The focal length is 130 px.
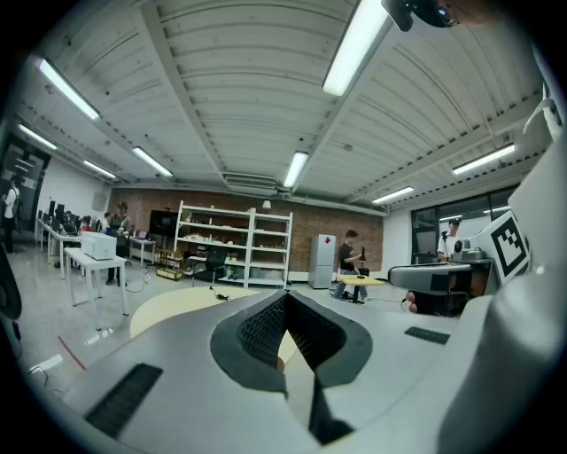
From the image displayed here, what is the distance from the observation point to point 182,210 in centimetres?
329.5

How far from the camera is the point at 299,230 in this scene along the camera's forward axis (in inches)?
157.23

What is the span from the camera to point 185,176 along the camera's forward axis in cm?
321.9

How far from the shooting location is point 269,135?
1870 mm

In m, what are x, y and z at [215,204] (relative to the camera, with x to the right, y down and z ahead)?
(-2.067, -0.591, 3.626)

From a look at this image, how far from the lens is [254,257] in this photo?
3676mm

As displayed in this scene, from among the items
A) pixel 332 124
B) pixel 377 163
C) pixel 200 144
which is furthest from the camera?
pixel 377 163

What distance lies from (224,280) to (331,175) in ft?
12.176

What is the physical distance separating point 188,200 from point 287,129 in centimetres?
352.8

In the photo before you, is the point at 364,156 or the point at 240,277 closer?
the point at 364,156

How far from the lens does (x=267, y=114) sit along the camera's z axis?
4.845 feet

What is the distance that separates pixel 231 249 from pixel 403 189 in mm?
4504

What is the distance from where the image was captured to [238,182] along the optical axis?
3123 millimetres

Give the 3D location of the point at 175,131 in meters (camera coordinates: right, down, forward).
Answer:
(-1.884, -1.587, 1.610)

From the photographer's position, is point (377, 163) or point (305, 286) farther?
point (305, 286)

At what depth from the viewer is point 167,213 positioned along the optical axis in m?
2.996

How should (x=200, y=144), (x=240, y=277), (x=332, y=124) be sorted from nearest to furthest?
(x=332, y=124) < (x=200, y=144) < (x=240, y=277)

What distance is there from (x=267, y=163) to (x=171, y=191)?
3301 millimetres

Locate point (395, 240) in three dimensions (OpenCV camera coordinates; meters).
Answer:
(3.908, 0.582, 3.988)

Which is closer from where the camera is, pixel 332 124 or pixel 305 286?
pixel 332 124

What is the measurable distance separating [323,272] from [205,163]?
406.5cm

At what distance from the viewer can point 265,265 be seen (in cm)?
322.3

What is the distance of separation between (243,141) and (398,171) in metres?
3.115
